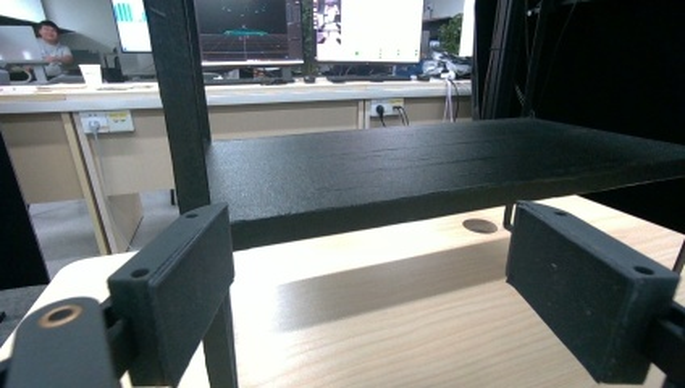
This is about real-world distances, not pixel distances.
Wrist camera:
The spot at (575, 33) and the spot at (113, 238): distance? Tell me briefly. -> Estimated: 1.9 m.
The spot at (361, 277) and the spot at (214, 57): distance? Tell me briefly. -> Estimated: 1.7 m.
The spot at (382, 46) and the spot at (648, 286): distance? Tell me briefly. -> Estimated: 2.1 m.
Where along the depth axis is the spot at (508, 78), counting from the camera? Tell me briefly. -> 1.4 m.
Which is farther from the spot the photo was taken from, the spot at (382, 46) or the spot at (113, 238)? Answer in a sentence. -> That's the spot at (382, 46).
